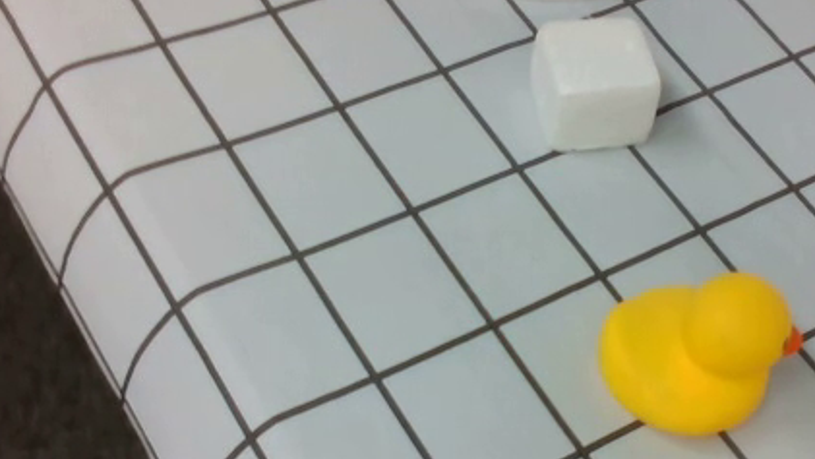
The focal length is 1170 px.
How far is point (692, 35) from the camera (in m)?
0.44
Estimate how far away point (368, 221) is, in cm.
37.3
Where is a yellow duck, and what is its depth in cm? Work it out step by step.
Location: (695, 357)
Opposite edges: (604, 379), (803, 335)
Span in pixels = sqrt((803 - 604)^2 + (379 - 335)^2) = 204 px
Physical span: about 5.8 cm
Depth = focal length * physical span / span in pixels = 1170 * 5.8 / 204 = 33.3 cm
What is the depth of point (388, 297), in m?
0.36
